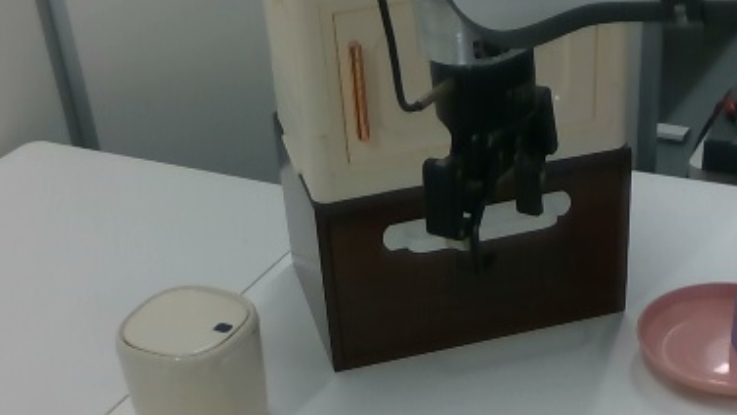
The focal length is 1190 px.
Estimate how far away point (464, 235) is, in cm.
87.8
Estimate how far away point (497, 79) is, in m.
0.821
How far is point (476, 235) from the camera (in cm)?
88.4
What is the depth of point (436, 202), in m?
0.855
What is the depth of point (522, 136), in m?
0.886
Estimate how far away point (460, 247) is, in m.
0.888
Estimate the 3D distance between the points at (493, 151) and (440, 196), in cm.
5.5
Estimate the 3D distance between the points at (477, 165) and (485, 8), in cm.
20.5
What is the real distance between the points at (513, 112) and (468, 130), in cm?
3.4
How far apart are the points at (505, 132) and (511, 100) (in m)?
0.050
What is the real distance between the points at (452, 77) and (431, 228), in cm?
11.0
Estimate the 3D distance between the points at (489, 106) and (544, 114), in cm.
10.2
